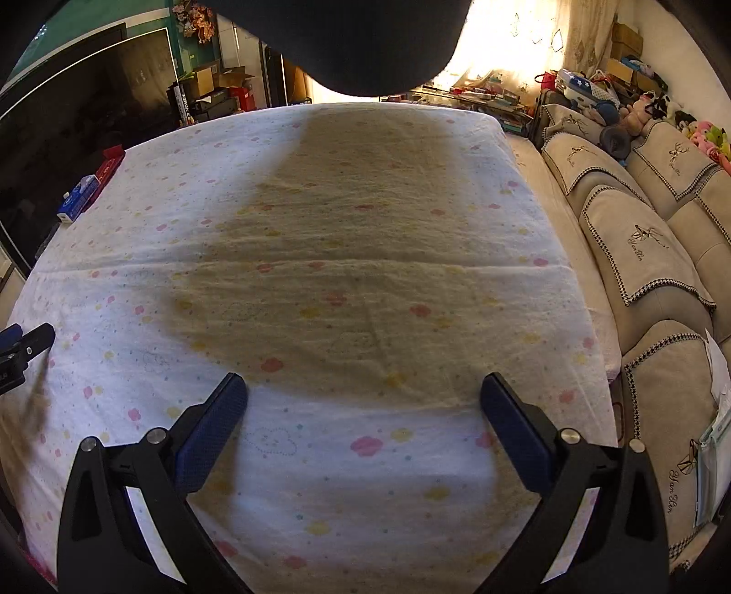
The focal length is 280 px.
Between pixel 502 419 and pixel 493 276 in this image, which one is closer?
pixel 502 419

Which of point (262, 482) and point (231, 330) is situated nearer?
point (262, 482)

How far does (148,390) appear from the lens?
105mm

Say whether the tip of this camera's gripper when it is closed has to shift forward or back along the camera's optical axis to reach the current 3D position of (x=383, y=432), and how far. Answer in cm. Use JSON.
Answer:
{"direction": "back", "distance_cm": 2.9}

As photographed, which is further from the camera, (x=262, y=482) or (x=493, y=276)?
(x=493, y=276)

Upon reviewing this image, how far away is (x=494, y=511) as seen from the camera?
7.7 cm

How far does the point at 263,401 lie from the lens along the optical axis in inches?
4.22

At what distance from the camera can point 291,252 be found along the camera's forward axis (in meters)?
0.156

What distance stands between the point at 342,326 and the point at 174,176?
0.262m

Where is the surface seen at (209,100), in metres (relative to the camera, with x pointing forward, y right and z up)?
(1.347, -1.042, 1.353)

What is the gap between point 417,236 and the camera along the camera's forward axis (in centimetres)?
16.2

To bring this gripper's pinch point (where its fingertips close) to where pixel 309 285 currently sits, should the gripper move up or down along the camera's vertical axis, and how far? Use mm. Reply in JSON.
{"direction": "up", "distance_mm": 43}

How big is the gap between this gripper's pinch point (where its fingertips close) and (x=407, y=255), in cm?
6.9

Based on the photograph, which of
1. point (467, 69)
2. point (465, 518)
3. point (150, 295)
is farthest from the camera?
point (467, 69)

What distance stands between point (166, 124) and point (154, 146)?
67.13 inches

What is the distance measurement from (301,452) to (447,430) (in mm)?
58

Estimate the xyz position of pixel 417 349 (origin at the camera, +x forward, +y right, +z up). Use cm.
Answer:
(12.0, 2.4, -2.2)

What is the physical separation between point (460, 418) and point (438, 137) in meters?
0.245

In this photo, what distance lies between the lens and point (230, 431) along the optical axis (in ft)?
0.294

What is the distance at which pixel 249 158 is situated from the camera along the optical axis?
233 millimetres

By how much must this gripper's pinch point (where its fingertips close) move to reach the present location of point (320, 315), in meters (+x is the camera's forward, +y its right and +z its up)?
(0.002, -0.021, 0.029)

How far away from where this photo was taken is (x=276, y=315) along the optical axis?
0.132 meters

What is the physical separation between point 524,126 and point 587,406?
2423mm

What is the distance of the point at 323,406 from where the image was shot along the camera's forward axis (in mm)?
106

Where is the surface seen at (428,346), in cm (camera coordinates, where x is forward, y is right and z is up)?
(12.1, 2.9, -2.1)

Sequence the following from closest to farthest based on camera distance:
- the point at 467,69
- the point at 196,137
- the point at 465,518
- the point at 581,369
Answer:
the point at 465,518, the point at 581,369, the point at 196,137, the point at 467,69

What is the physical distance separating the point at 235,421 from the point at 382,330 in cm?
7.5
